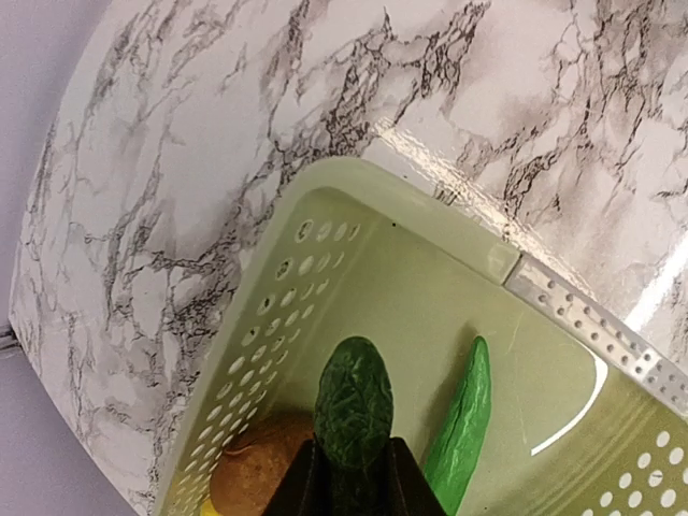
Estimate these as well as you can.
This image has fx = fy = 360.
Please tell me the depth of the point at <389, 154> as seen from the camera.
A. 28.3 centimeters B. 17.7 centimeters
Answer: B. 17.7 centimeters
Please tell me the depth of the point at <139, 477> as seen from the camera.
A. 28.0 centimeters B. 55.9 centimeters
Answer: A. 28.0 centimeters
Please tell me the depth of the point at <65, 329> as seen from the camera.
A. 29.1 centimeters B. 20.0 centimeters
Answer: A. 29.1 centimeters
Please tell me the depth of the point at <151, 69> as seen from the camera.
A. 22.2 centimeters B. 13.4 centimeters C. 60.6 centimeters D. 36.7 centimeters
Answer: A. 22.2 centimeters
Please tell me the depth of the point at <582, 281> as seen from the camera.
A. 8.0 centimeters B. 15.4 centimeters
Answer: B. 15.4 centimeters
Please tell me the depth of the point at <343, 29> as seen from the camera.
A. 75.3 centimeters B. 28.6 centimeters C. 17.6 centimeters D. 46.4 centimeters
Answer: C. 17.6 centimeters
